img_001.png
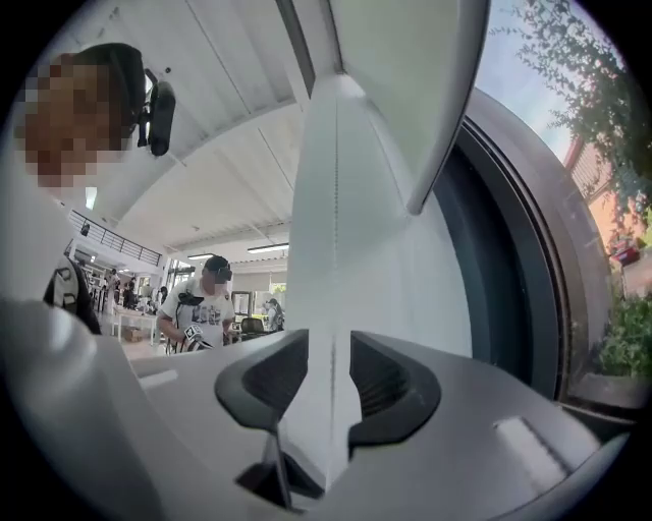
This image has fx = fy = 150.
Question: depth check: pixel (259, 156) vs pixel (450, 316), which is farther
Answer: Pixel (259, 156)

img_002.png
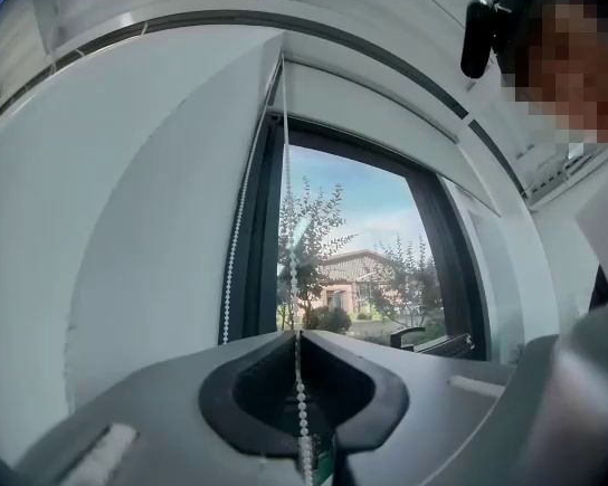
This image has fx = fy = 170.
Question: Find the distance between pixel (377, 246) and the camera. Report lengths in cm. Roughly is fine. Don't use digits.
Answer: Forty-seven centimetres

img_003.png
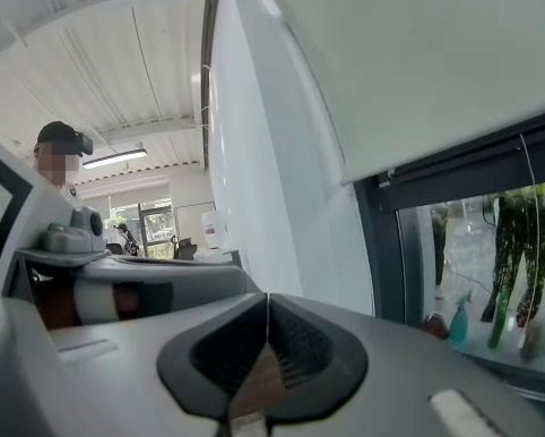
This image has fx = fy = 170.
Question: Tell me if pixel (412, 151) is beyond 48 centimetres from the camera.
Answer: No

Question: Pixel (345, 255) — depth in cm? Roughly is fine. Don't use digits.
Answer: Forty-two centimetres

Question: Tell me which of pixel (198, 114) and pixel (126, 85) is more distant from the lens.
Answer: Pixel (198, 114)

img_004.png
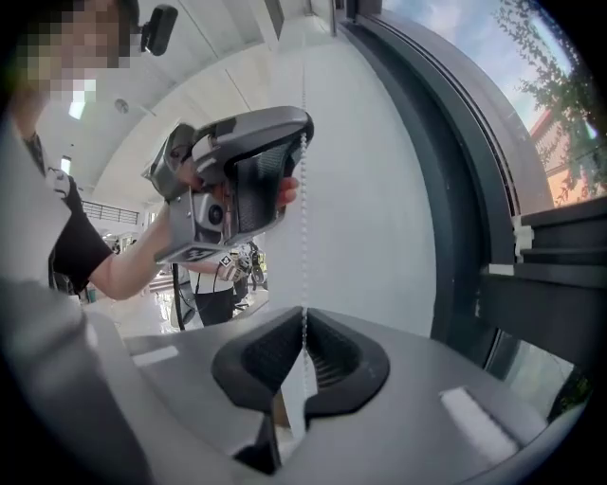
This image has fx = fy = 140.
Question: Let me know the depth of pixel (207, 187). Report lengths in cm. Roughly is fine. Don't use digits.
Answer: Twelve centimetres

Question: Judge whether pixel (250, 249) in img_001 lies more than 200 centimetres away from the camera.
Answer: Yes

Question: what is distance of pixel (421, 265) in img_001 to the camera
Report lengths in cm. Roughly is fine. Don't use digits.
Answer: Seventeen centimetres

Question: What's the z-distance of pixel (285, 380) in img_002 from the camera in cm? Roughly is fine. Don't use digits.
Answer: Eight centimetres

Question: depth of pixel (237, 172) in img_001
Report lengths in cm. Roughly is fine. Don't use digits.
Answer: One hundred seventy-three centimetres

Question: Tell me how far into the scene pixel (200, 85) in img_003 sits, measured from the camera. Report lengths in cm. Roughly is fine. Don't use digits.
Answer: One hundred fifty-eight centimetres

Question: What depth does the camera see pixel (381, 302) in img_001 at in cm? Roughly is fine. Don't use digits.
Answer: Sixteen centimetres

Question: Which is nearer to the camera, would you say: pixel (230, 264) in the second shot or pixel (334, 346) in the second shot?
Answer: Pixel (334, 346) in the second shot

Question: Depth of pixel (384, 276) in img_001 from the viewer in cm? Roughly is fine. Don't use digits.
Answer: Seventeen centimetres

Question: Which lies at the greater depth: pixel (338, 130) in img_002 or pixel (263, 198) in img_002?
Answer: Pixel (338, 130) in img_002

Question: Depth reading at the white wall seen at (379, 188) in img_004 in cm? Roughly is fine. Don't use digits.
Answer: Seventeen centimetres

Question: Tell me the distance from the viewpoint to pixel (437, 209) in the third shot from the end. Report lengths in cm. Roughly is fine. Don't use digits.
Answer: Sixty-two centimetres

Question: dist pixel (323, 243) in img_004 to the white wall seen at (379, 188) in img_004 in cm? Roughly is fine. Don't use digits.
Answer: Ten centimetres

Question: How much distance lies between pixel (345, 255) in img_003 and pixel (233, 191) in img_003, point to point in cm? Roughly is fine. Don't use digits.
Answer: Seventy-seven centimetres

